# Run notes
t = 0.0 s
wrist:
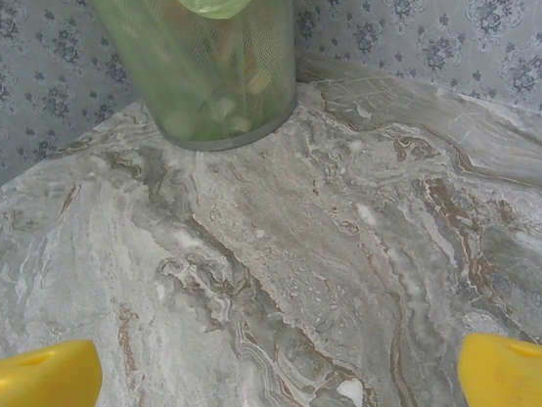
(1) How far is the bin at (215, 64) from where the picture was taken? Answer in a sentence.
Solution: Its depth is about 41.6 cm.
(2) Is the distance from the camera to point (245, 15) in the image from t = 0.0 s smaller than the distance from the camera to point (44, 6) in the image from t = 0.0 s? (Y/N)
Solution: Y
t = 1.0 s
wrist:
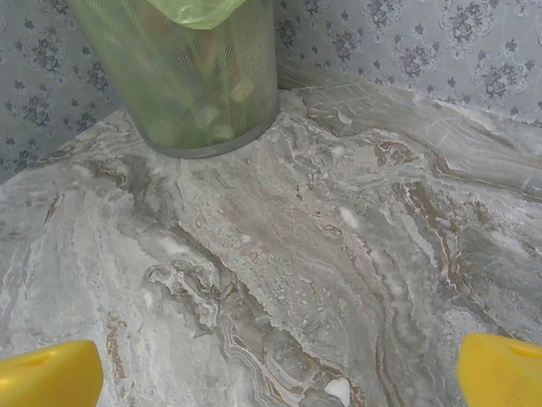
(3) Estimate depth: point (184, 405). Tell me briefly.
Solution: About 30.5 cm.
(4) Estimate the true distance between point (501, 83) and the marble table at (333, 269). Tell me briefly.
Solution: Around 34.7 cm, point to point.
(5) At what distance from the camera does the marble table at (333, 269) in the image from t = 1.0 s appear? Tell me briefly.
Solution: About 37.4 cm.
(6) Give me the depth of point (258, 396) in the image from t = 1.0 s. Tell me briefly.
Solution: Approximately 30.3 cm.
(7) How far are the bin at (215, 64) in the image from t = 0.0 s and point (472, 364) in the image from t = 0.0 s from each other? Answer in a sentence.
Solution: It's about 39.4 cm.
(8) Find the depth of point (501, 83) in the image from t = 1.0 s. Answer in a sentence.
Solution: It's 49.3 cm away.
